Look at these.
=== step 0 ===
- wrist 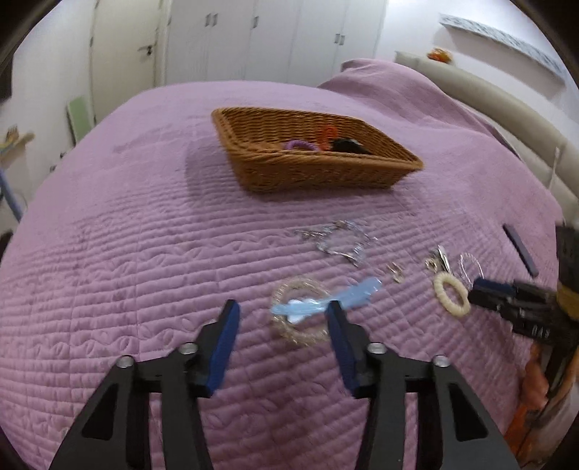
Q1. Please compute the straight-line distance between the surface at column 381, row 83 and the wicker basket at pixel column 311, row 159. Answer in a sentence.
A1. The segment joining the surface at column 381, row 83 and the wicker basket at pixel column 311, row 159 has a length of 135.1 centimetres.

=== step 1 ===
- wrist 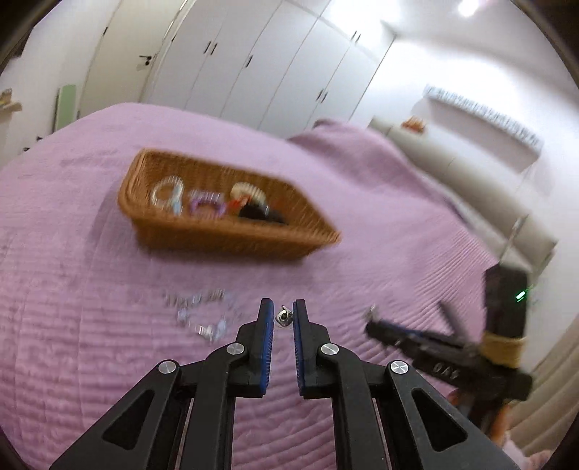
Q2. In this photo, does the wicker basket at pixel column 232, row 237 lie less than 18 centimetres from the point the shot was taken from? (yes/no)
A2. no

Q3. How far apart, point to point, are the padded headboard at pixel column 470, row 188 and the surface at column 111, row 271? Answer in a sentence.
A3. The segment joining the padded headboard at pixel column 470, row 188 and the surface at column 111, row 271 has a length of 168.1 centimetres.

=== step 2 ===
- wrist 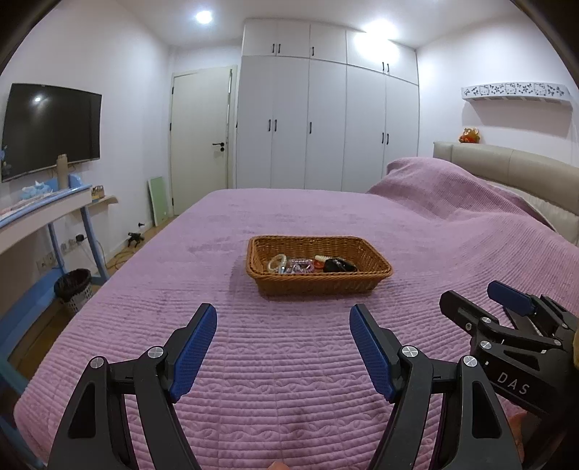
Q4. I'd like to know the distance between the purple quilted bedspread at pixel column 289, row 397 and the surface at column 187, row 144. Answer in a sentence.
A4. The purple quilted bedspread at pixel column 289, row 397 and the surface at column 187, row 144 are 300.7 centimetres apart.

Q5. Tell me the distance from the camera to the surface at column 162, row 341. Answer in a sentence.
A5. The camera depth at the surface at column 162, row 341 is 28.5 centimetres.

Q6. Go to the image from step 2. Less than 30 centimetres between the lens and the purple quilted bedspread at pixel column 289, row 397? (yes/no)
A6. yes

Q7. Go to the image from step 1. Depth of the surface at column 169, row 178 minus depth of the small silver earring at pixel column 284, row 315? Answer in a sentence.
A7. Measured from the camera, the surface at column 169, row 178 sits behind the small silver earring at pixel column 284, row 315 by 17.7 centimetres.

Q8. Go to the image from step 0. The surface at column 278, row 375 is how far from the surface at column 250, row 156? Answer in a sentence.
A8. Measured point to point, the surface at column 250, row 156 and the surface at column 278, row 375 are 16.9 centimetres apart.

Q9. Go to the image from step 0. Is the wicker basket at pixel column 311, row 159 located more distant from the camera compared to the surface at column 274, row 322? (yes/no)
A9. yes

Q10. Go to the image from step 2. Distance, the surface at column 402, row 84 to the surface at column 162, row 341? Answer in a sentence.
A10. Measured in 3D, the distance from the surface at column 402, row 84 to the surface at column 162, row 341 is 301.7 centimetres.

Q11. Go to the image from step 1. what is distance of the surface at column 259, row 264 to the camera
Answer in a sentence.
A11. Seen from the camera, the surface at column 259, row 264 lies at a depth of 28.5 centimetres.

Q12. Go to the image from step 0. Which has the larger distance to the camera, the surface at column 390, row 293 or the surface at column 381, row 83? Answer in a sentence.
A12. Between the surface at column 390, row 293 and the surface at column 381, row 83, the one lying at greater depth is the surface at column 381, row 83.

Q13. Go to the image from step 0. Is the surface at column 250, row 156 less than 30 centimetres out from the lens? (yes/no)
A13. yes

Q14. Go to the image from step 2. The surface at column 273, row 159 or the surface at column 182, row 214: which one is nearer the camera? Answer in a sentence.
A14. Of the surface at column 273, row 159 and the surface at column 182, row 214, the one in front from the camera's view is the surface at column 182, row 214.

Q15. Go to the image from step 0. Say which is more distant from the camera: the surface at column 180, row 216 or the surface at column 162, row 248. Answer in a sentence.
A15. Measured from the camera, the farther of the surface at column 180, row 216 and the surface at column 162, row 248 is the surface at column 180, row 216.

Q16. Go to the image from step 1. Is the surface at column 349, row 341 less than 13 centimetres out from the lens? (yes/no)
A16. no

